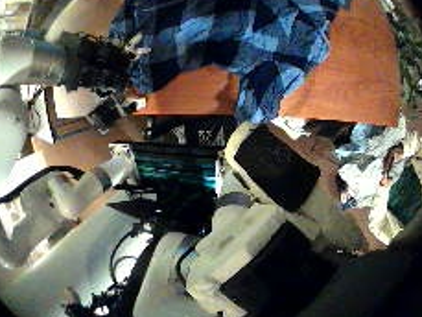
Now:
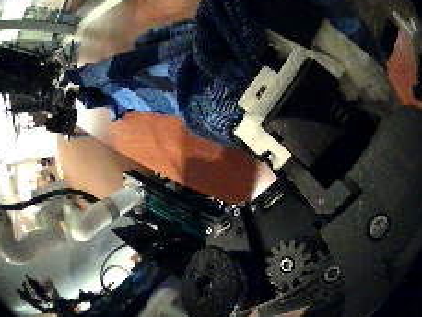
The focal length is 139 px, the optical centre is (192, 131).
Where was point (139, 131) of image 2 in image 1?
hidden
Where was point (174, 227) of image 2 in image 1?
[172, 189]
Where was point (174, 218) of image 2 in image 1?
[169, 173]
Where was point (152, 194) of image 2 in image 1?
[141, 153]
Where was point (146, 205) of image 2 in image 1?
[138, 170]
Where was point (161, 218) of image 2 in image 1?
[156, 179]
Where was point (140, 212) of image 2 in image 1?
[135, 183]
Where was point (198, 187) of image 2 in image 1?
[180, 109]
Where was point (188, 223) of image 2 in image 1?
[185, 172]
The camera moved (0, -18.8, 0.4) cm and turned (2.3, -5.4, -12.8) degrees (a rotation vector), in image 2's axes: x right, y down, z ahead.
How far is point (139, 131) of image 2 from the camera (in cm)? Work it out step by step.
Same point in image 1: hidden, so can't triangulate
Depth by eye ~ 42.3 cm
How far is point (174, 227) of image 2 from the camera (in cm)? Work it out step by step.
Same point in image 1: (172, 189)
Lens distortion: too large to triangulate
Depth by eye ~ 49.8 cm
